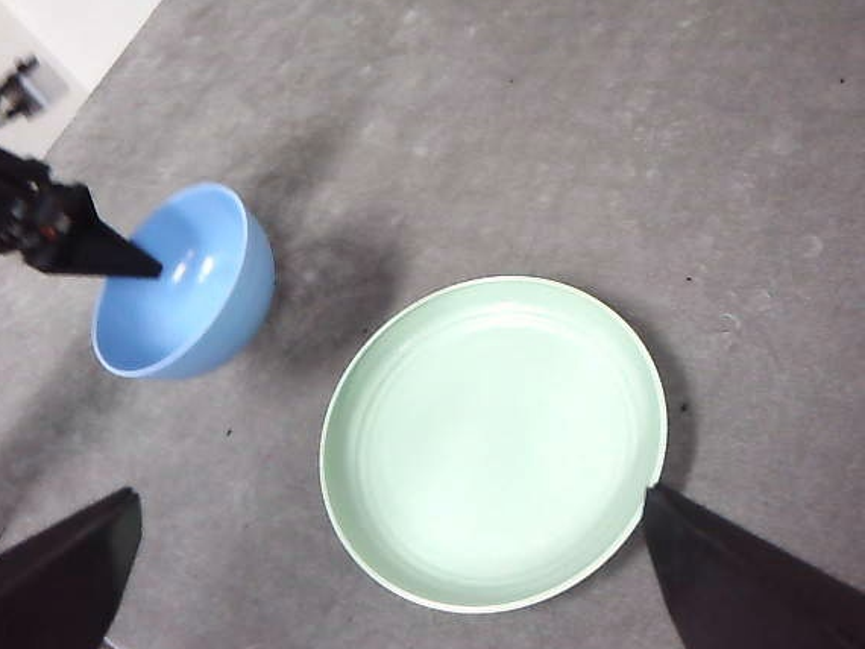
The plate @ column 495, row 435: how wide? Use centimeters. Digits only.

19.4

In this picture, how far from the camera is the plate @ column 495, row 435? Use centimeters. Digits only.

39.7

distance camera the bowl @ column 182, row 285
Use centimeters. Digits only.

50.5

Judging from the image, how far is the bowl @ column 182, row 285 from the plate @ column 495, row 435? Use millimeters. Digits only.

258

